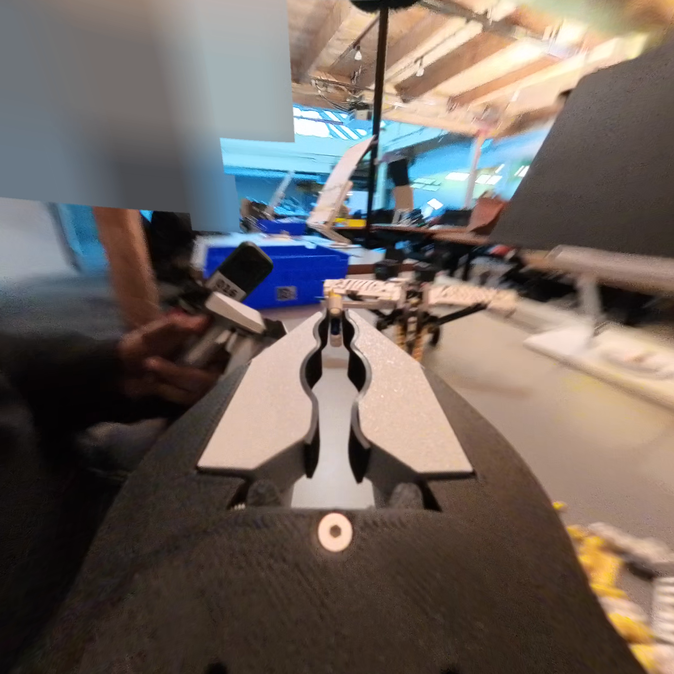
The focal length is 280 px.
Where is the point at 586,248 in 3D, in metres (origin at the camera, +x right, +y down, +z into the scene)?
(0.333, -0.119, 0.378)

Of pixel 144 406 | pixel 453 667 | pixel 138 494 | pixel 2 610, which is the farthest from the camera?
pixel 144 406

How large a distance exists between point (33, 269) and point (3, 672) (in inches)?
201.82

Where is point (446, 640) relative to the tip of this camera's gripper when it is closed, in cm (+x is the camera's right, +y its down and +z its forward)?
(1.5, 5.6, -11.4)

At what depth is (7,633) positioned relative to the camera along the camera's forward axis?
13.7 centimetres

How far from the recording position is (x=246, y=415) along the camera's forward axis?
0.077 metres

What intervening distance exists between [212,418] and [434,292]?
0.357m

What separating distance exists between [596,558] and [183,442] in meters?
0.238

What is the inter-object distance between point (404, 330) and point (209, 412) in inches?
11.56

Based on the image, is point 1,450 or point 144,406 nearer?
point 1,450

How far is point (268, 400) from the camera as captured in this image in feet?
0.268

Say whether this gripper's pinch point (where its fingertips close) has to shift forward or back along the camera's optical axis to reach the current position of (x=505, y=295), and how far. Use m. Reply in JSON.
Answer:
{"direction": "forward", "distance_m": 0.217}

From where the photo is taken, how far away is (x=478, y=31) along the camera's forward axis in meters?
4.133

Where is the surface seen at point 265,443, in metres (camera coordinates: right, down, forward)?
(-0.017, 0.026, 0.069)

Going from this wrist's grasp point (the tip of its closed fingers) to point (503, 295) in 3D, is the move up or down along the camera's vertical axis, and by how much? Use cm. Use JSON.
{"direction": "up", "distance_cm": 4.0}

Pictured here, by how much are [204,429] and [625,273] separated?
469 mm

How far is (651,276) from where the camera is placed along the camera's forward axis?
0.314 meters

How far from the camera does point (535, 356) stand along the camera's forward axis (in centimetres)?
42.6

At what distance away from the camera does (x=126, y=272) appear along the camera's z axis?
1.670m

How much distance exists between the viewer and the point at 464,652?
3.8 centimetres

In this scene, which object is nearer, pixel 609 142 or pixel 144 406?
pixel 144 406

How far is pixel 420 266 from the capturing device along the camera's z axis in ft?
2.675

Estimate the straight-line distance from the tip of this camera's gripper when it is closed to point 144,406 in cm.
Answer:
23.7

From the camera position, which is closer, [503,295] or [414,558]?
[414,558]

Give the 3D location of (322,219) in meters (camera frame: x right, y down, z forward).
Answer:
(-0.068, -0.564, 1.355)

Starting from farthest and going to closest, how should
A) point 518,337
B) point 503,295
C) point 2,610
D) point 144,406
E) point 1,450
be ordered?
point 518,337
point 503,295
point 144,406
point 1,450
point 2,610

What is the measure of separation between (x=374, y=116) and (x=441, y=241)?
4.710ft
